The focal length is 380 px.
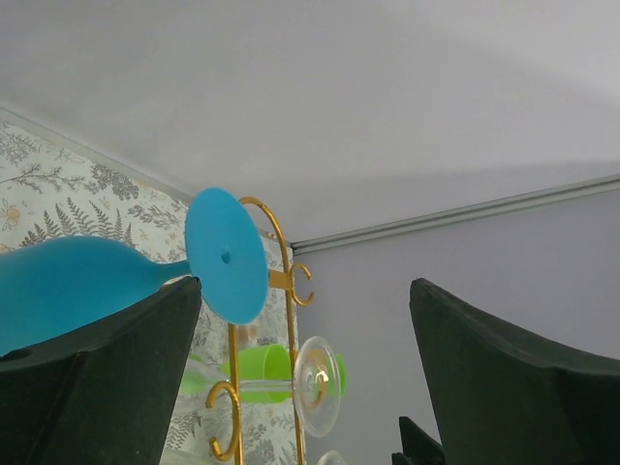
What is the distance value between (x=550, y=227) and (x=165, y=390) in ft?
3.082

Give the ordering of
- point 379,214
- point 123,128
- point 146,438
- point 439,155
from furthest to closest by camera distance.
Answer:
1. point 379,214
2. point 439,155
3. point 123,128
4. point 146,438

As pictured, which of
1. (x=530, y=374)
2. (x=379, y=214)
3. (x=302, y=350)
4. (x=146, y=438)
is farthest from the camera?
(x=379, y=214)

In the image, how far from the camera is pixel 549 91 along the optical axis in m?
0.504

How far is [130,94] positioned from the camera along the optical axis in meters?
0.438

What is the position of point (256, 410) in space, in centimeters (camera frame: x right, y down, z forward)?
(-11.4, 34.7, 75.3)

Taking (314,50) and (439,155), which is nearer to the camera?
(314,50)

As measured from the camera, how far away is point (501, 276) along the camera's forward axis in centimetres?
86.5

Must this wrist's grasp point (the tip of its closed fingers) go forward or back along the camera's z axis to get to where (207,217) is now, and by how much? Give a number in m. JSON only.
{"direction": "forward", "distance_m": 0.039}

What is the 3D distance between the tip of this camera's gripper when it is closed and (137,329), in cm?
6.8

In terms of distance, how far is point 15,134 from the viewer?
0.442 metres

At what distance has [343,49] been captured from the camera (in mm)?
402

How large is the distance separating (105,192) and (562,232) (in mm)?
908

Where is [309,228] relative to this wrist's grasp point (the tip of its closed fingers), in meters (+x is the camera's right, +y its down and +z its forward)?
(-0.005, -0.042, 0.814)

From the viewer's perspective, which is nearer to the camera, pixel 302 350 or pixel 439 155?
pixel 302 350

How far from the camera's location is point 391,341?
3.061 feet

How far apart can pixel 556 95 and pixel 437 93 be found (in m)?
0.177

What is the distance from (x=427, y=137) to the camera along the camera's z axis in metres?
0.589

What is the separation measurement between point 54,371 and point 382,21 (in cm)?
40.5

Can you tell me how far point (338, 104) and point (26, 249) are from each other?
381mm

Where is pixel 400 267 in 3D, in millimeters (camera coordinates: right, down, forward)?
(224, 78, 965)

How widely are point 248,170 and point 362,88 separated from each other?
0.845 ft

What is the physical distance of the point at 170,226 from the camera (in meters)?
0.644

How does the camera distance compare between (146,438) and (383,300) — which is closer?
(146,438)

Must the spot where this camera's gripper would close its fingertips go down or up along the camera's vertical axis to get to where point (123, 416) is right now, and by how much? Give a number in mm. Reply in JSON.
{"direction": "down", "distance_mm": 24}

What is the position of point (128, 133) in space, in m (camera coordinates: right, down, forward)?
(-0.253, -0.143, 0.512)

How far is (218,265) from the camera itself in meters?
0.190
